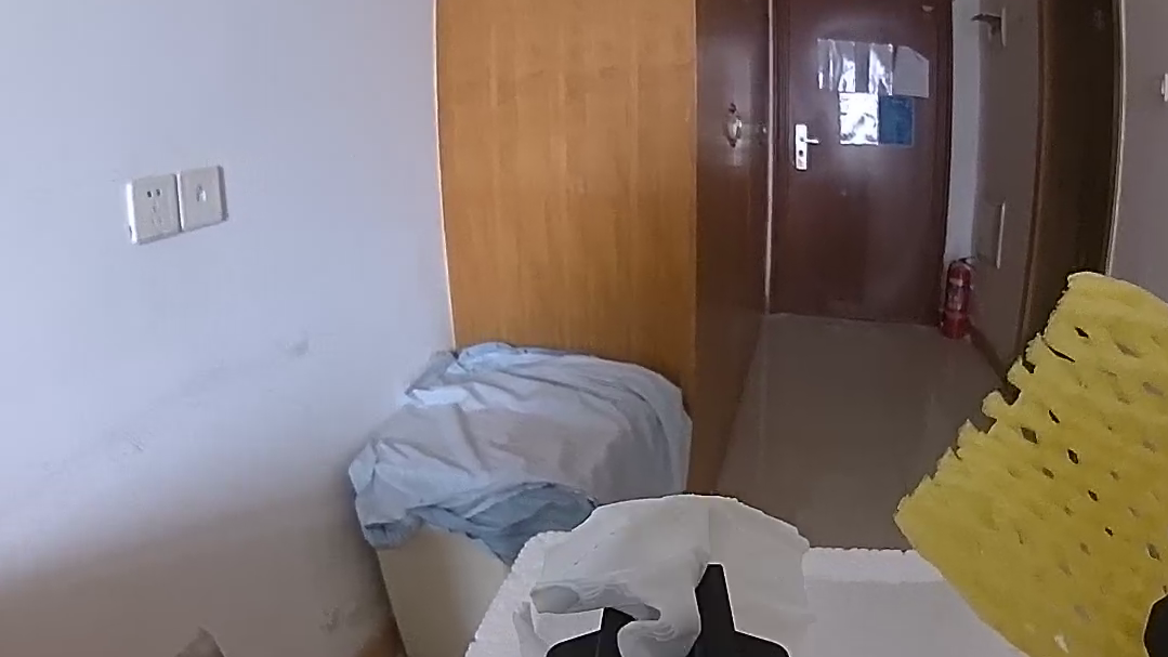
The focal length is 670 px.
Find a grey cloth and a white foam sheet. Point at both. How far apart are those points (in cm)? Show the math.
Grey cloth: pixel (504, 443), depth ~ 118.2 cm
White foam sheet: pixel (895, 648), depth ~ 20.5 cm
Gap in the image plane ~ 36.3 cm
Depth gap = 118.2 - 20.5 = 97.7 cm
Total distance = sqrt(gap in the image plane**2 + depth gap**2) = sqrt(36.3**2 + 97.7**2) = 104.2 cm
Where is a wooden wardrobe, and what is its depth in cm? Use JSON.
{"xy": [601, 52], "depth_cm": 122.8}
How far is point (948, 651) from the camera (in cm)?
19.7
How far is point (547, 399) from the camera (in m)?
1.32
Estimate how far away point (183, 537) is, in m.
0.78
